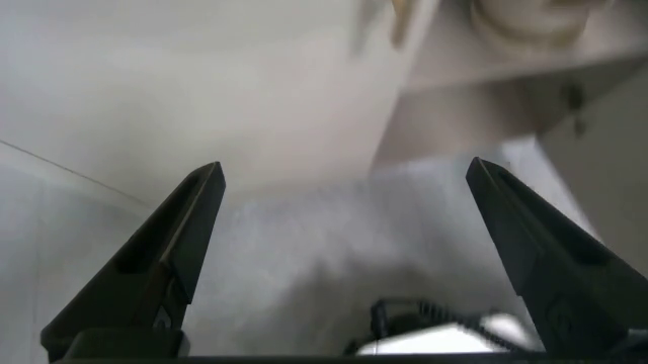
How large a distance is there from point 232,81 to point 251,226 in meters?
0.480

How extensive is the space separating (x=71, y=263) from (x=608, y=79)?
2.642 feet

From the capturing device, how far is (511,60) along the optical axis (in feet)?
1.353

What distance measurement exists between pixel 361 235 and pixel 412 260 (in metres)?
0.126

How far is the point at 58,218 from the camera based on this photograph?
40.8 centimetres

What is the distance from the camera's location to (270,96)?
0.349 m

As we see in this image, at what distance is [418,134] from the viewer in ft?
2.196

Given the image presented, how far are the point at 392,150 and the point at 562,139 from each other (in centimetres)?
31.8

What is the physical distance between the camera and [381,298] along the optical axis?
71.4 cm

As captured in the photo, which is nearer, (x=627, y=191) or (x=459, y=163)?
(x=627, y=191)

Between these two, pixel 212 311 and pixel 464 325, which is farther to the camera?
pixel 212 311

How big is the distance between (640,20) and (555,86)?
189 mm

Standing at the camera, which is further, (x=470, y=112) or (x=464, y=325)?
(x=470, y=112)

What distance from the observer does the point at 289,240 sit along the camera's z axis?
2.434ft

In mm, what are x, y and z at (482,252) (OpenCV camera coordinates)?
(361, 152, 743)

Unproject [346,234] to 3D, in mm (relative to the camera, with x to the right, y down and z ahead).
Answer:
(54, 111, 748)

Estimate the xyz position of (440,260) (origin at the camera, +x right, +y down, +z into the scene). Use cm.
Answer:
(26.5, 16.9, 73.8)

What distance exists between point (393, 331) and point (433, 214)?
0.339m

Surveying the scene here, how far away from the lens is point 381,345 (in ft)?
1.532

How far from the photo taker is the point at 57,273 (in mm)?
384

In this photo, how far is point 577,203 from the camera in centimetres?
64.0
